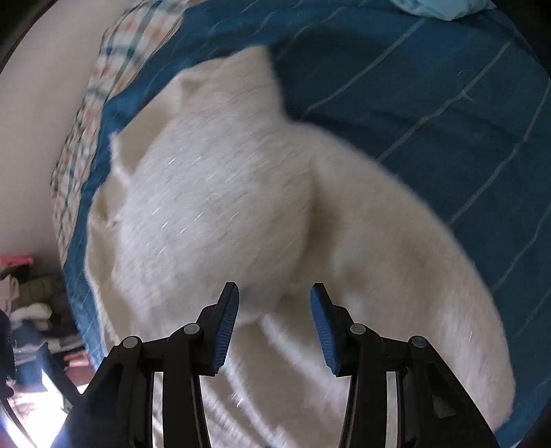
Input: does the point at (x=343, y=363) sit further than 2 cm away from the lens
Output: yes
